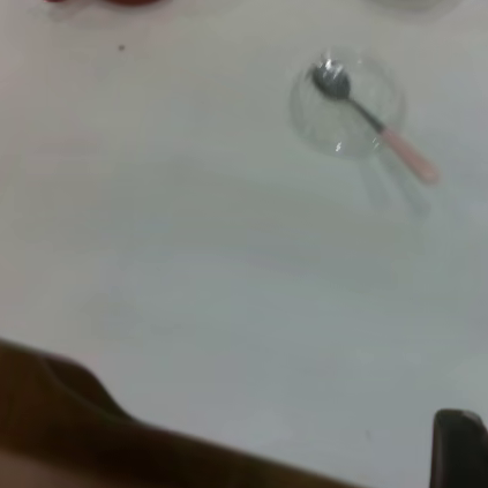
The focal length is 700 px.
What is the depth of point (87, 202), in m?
0.492
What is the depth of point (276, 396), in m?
0.446
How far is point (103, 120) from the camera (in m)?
0.516
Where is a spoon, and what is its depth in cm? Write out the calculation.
Location: (329, 76)
Edge pixels: (317, 63), (426, 183)
Apparent size = sqrt((426 - 317)^2 + (183 - 63)^2) = 162 px
True size: about 12.7 cm
Distance = focal length * true size / apparent size = 700 * 12.7 / 162 = 54.9 cm
